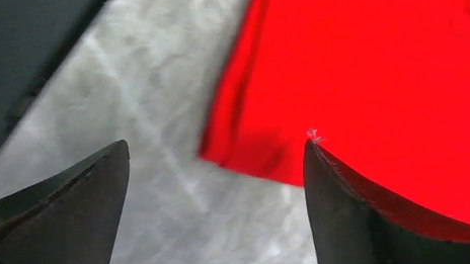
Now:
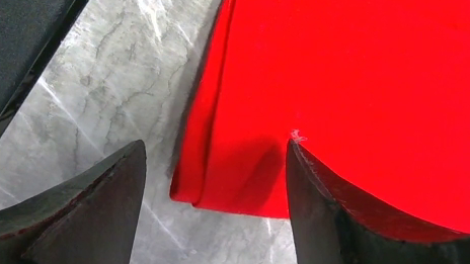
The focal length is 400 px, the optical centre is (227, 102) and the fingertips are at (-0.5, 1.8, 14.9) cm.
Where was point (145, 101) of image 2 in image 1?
[182, 64]
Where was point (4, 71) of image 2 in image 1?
[56, 25]
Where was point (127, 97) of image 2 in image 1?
[166, 59]
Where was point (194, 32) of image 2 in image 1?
[232, 2]
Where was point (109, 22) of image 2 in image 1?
out of view
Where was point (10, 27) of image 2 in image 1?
out of view
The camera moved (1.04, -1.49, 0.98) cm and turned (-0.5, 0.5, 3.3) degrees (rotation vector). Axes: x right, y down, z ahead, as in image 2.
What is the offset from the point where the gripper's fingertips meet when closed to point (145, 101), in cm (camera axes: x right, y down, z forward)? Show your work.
Match in image 1: (182, 64)
Lens distortion: small
Without the rotation = (182, 64) rotated by (0.5, -0.5, -3.3) degrees = (176, 63)
Parallax in y = 63 - 101 = -38 px
Pixels from centre = 63 - 102 = -39 px
Depth = (focal length * move down - pixels from centre * move ahead) / parallax = (400 * (-1.49) - (-39) * 0.98) / (-38) = (-596 - (-38.22)) / (-38) = -557.78 / (-38) = 14.7 cm
Right of the camera = (x - centre x) * depth / focal length = (145 - 227) * 14.7 / 400 = -3.0 cm
Down from the camera = (y - centre y) * depth / focal length = (101 - 102) * 14.7 / 400 = 0.0 cm
From the fingertips = (right, down, depth) - fingertips = (-3.0, 0.0, 14.7) - (-0.5, 1.8, 14.9) = (-2.5, -1.8, -0.2) cm
Is that point where the fingertips would close? maybe
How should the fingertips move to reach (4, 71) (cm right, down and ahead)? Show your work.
Match in image 1: (56, 25)
Lens distortion: small
Without the rotation = (56, 25) rotated by (0.5, -0.5, -3.3) degrees = (47, 31)
Parallax in x = 47 - 4 = 43 px
Pixels from centre = 47 - 227 = -180 px
Depth = (focal length * move right - pixels from centre * move ahead) / parallax = (400 * 1.04 - (-180) * 0.98) / 43 = (416 - (-176.4)) / 43 = 592.4 / 43 = 13.8 cm
Right of the camera = (x - centre x) * depth / focal length = (4 - 227) * 13.8 / 400 = -7.7 cm
Down from the camera = (y - centre y) * depth / focal length = (71 - 102) * 13.8 / 400 = -1.1 cm
From the fingertips = (right, down, depth) - fingertips = (-7.7, -1.1, 13.8) - (-0.5, 1.8, 14.9) = (-7.2, -2.9, -1.1) cm
Is that point where the fingertips would close? no
